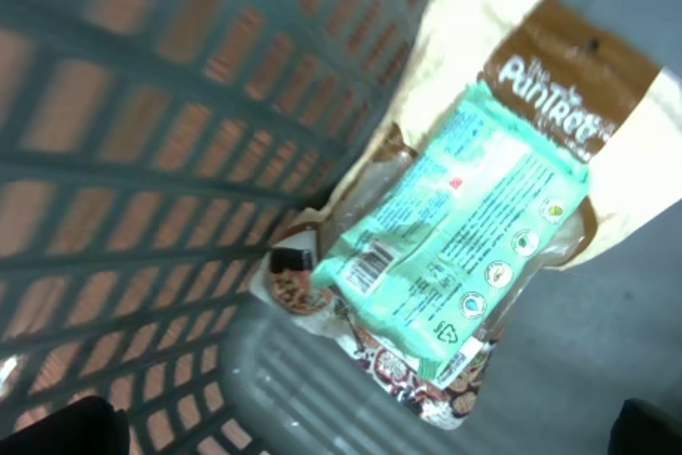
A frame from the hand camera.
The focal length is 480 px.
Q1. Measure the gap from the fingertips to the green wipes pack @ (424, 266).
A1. That's about 14.0 cm.

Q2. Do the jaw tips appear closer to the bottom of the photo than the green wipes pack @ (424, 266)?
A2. Yes.

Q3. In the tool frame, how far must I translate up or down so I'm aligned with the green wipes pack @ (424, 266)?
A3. It's 3.3 cm down in the gripper's frame.

